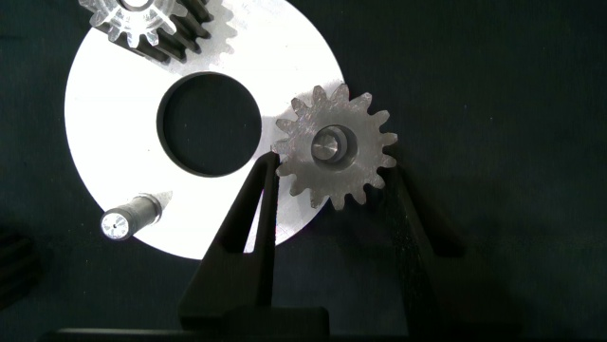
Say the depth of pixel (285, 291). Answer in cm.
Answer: around 16.8 cm
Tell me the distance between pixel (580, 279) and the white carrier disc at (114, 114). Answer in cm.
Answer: around 26.7 cm
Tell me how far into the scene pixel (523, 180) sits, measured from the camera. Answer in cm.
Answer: around 16.6 cm
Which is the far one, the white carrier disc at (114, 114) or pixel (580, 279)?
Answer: pixel (580, 279)
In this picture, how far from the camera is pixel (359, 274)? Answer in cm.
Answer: around 16.9 cm
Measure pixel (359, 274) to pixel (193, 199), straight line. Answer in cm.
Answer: around 9.7 cm
